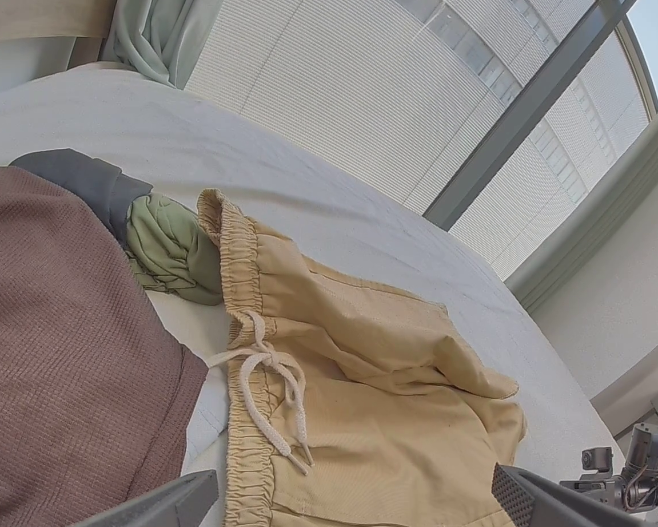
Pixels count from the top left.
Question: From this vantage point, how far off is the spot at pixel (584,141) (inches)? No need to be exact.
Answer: approx. 53in

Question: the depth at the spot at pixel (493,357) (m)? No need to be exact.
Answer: approx. 0.53m

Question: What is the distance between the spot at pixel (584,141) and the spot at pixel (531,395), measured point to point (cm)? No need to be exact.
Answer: approx. 167cm

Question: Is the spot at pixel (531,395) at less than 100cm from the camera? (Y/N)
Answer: Y

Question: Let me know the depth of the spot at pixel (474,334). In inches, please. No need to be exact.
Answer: approx. 22in

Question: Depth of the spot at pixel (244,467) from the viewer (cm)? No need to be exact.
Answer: approx. 15cm

